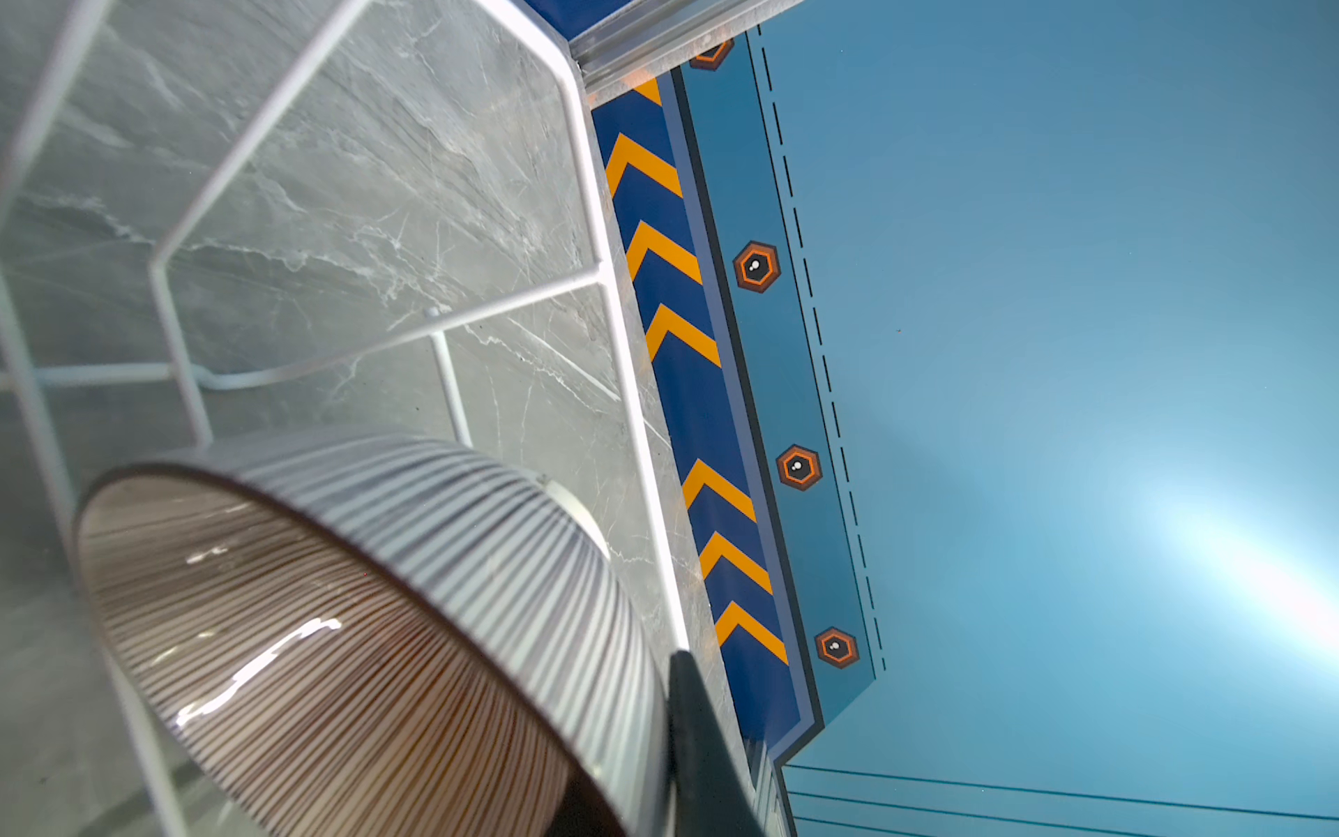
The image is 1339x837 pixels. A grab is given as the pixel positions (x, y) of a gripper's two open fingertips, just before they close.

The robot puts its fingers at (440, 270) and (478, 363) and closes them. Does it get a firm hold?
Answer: Yes

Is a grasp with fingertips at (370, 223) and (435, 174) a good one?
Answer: No

